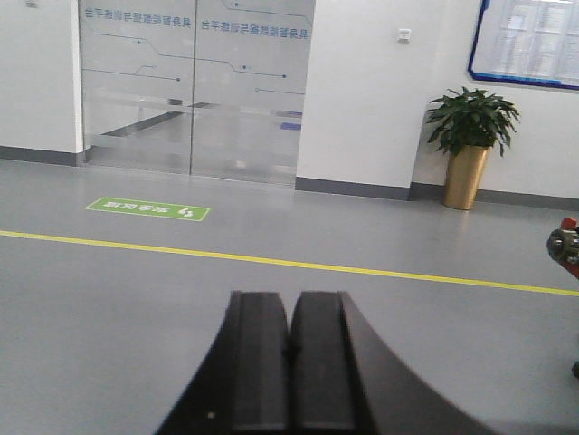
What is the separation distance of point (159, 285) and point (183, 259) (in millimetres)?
279

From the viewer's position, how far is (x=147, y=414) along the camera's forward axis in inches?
52.53

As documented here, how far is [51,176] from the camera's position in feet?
11.47

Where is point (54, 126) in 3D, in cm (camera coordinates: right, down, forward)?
(-196.7, -65.3, 372.8)

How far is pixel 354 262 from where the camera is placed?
245.9cm

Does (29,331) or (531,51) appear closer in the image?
(29,331)

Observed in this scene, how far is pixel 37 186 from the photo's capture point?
10.662 ft

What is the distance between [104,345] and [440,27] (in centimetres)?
311.2

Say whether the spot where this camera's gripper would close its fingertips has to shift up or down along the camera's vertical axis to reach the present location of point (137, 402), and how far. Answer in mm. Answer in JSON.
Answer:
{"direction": "down", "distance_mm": 577}

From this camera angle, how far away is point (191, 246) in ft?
8.11

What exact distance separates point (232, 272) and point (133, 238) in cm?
66.7

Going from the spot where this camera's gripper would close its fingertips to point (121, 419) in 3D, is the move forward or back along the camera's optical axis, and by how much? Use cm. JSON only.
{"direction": "forward", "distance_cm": 118.8}

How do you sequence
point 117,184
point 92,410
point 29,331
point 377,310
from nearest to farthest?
1. point 92,410
2. point 29,331
3. point 377,310
4. point 117,184

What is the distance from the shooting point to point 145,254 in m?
2.33

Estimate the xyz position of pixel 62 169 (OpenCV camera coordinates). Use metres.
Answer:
(-1.876, -0.287, 3.683)

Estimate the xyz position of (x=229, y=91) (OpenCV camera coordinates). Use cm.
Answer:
(-49.7, -91.5, 361.4)

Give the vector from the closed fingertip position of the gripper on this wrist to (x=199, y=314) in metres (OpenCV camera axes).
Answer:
(-0.375, 0.424, 1.714)

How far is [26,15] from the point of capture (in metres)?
3.48

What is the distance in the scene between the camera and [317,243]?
2.65 meters

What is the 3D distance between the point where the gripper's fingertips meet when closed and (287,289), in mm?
2015

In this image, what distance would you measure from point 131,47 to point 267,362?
3.91 meters

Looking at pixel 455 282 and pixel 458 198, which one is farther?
pixel 458 198

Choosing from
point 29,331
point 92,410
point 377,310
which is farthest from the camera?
point 377,310

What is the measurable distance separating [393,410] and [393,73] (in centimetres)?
363.9

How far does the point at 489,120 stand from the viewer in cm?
333.8

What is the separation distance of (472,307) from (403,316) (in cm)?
34.3

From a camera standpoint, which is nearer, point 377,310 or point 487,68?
point 377,310
